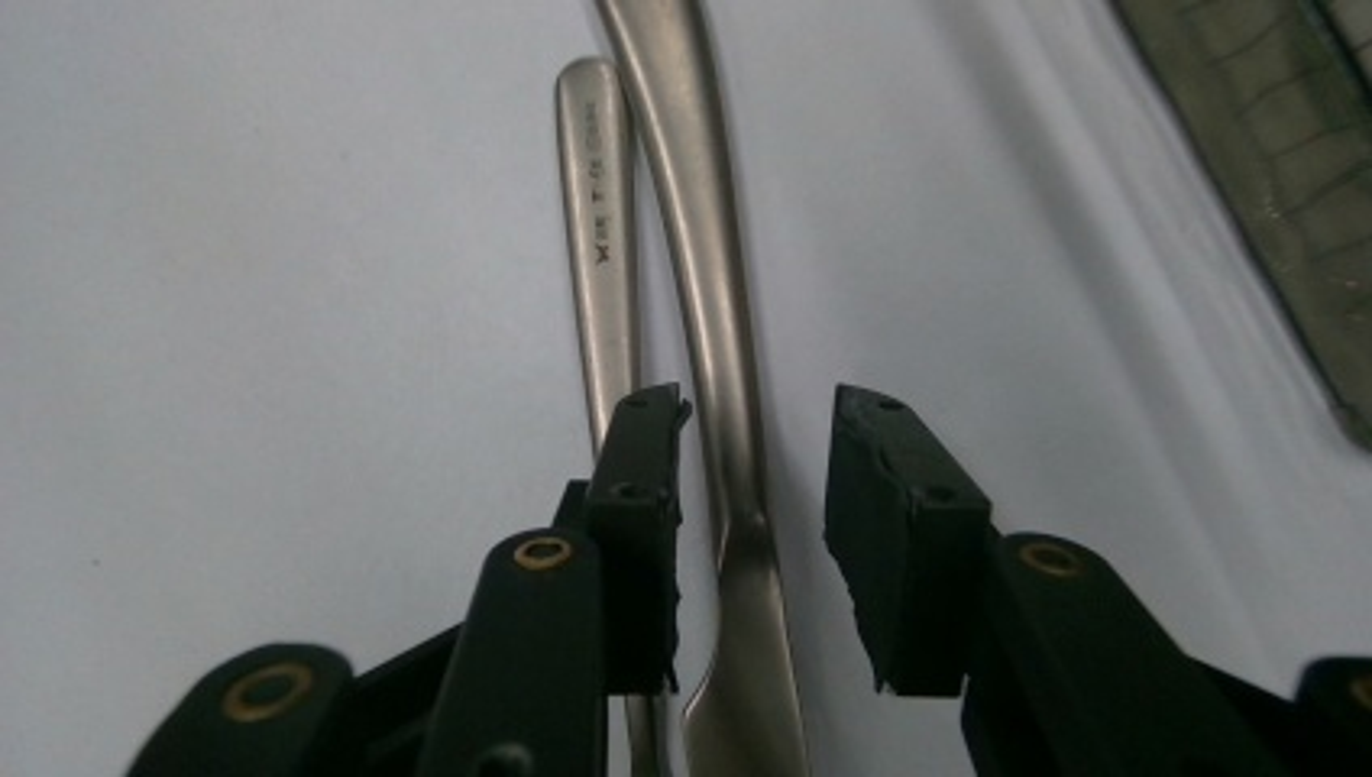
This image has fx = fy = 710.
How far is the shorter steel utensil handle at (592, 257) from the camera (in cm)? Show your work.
Real size ≈ 1.1 cm
Opposite edges: (571, 259), (632, 254)
Size in the image = √((632 - 571)² + (259 - 254)²) = 61 px
Depth = focal length · real size / size in the image = 710 · 1.1 / 61 = 12.8 cm
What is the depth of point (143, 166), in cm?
12.6
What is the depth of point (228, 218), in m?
0.125
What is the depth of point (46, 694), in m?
0.121
